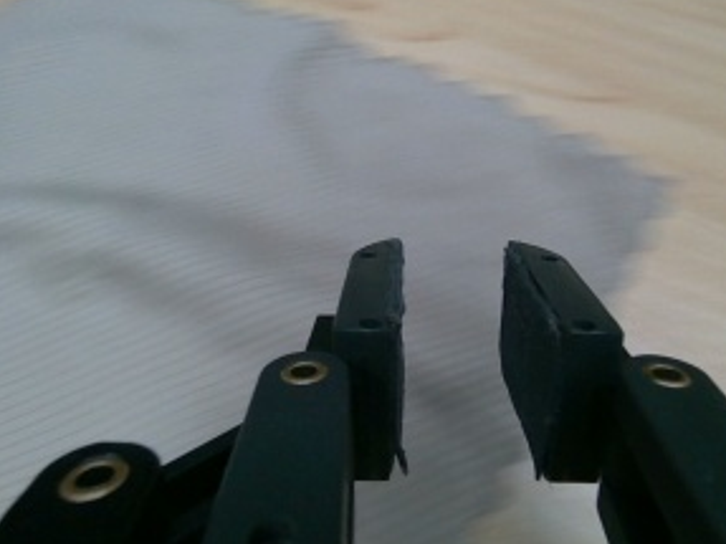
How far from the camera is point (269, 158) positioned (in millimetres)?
175

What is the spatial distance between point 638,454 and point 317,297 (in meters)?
0.10

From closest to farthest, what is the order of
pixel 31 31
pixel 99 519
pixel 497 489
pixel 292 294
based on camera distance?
pixel 99 519, pixel 497 489, pixel 292 294, pixel 31 31

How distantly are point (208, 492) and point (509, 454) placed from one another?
0.259ft

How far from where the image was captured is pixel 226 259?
0.514 feet

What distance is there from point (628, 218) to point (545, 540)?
9.0cm

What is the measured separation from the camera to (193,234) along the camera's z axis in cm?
16.2

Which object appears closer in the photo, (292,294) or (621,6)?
(292,294)

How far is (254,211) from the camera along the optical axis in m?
0.16

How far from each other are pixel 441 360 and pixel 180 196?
0.09m

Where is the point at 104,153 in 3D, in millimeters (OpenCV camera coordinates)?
(-81, -38, 181)

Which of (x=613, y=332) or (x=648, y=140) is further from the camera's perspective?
(x=648, y=140)

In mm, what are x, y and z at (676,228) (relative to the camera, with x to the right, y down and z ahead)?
(89, -12, 149)

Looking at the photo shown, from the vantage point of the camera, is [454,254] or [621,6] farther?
[621,6]

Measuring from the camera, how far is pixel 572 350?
0.07 meters

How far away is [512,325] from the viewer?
9.2 centimetres

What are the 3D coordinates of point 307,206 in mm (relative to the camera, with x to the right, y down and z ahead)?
(-16, -19, 164)

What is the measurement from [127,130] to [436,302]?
4.64 inches

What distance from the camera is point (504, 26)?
0.20 meters

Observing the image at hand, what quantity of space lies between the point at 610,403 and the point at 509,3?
0.596 ft

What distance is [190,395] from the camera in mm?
138

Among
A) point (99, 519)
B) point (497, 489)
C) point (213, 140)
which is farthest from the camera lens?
point (213, 140)

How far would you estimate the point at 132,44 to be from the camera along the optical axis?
209 millimetres
